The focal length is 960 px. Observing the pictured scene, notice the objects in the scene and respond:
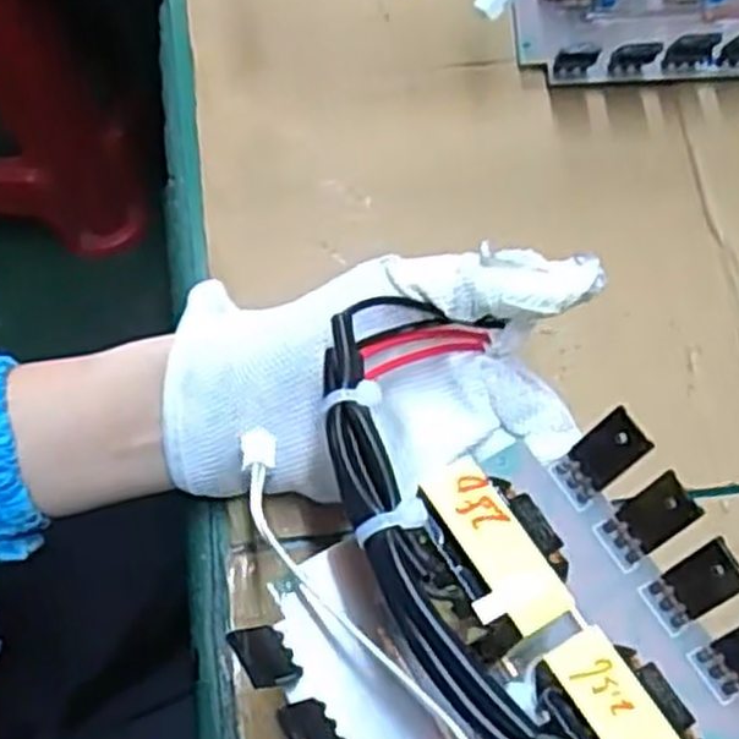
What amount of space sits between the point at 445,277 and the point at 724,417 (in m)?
0.14

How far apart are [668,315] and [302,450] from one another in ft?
0.52

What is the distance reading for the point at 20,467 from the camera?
326mm

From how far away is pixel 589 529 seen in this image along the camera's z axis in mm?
285

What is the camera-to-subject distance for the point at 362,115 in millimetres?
411

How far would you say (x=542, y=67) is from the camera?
0.42 m

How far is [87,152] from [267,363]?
0.87m

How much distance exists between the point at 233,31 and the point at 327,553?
0.26 m

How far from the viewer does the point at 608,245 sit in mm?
388

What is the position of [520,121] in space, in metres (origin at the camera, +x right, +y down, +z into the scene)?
(0.062, -0.102, 0.414)

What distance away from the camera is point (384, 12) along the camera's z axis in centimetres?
42.7

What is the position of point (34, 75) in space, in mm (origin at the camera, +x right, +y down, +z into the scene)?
(-345, -298, 1004)

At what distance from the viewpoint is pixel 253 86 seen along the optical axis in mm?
419

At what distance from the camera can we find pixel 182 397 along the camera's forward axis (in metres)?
0.32

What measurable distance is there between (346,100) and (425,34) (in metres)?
0.05

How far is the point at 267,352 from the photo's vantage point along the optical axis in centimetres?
30.8

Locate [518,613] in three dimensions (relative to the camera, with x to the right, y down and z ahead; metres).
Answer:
(0.034, 0.056, 0.217)
